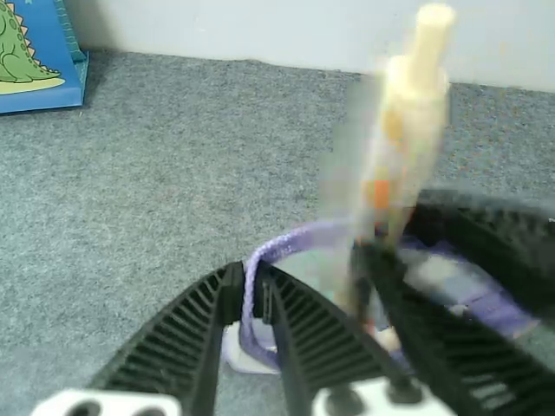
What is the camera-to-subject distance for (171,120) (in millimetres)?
426

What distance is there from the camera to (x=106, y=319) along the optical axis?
0.315 meters

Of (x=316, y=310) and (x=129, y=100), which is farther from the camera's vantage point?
(x=129, y=100)

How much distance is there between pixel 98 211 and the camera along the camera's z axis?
0.362 m

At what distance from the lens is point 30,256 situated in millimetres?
336

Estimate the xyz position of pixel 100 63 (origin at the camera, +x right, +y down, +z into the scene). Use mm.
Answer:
(-200, -166, 466)

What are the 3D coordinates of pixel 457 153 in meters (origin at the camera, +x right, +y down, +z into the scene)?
(0.200, -0.055, 0.424)

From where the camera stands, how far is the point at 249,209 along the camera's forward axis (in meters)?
0.376

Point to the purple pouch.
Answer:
(294, 243)

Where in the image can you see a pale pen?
(407,131)

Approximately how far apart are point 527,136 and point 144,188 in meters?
0.417

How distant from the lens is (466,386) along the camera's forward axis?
0.090m

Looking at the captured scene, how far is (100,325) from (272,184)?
19.6cm

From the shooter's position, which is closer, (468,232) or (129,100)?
(468,232)

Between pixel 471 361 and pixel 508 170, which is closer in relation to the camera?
pixel 471 361

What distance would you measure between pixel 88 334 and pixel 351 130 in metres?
0.323

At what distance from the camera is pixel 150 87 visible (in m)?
0.450

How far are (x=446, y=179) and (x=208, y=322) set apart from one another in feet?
1.196

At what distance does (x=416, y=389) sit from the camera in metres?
0.080
